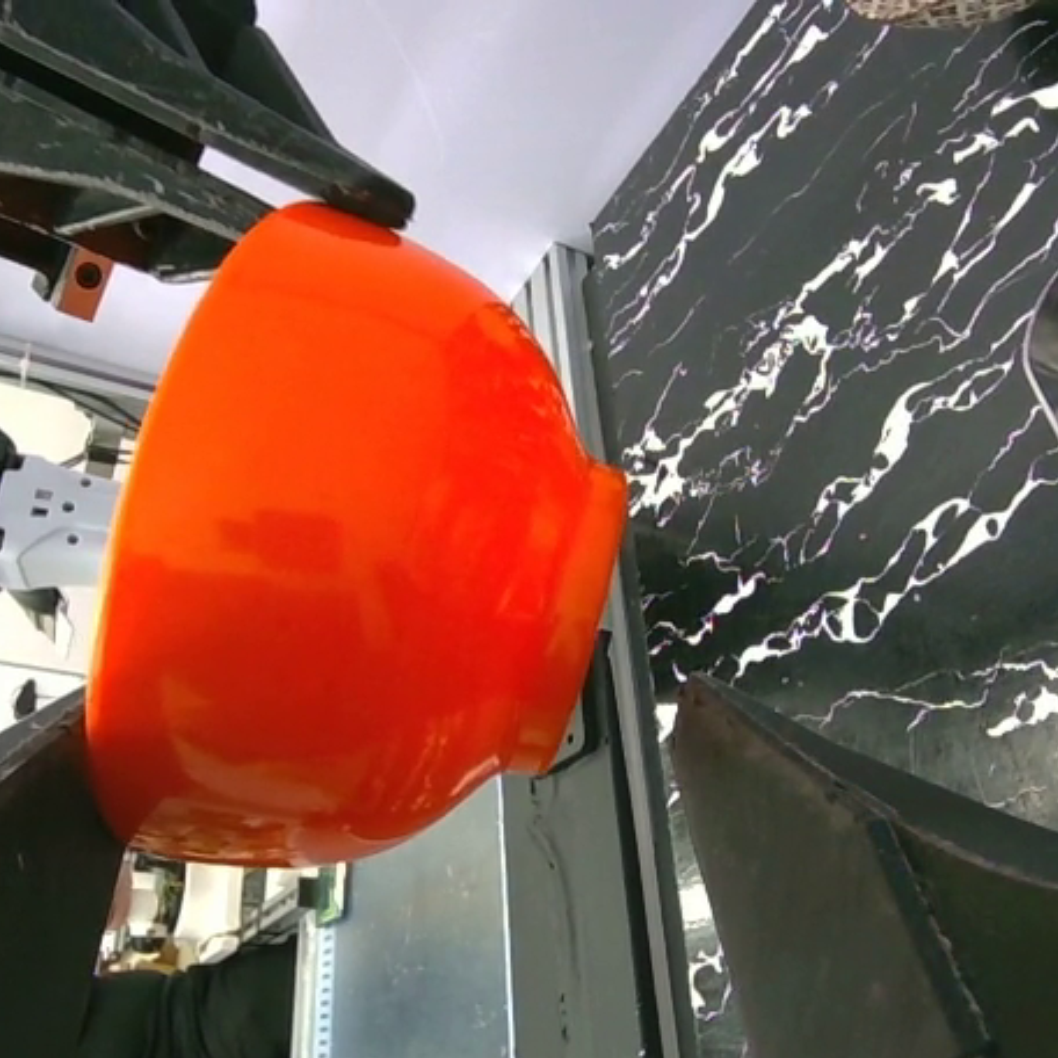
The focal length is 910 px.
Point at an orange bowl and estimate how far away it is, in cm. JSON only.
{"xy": [365, 544], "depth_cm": 10.9}
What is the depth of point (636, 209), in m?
0.609
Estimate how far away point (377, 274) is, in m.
0.121
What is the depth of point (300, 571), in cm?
10.6
